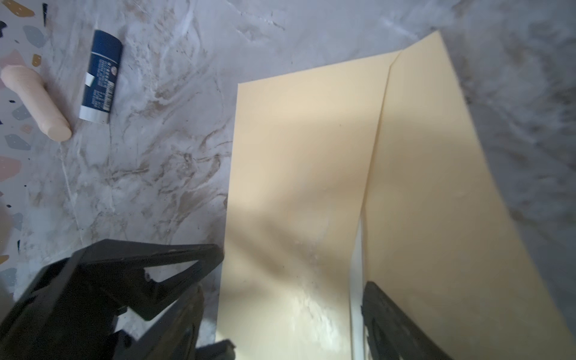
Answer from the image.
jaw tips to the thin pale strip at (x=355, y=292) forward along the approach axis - 0.3 in
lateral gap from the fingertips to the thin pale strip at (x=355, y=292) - 1.5 in to the right
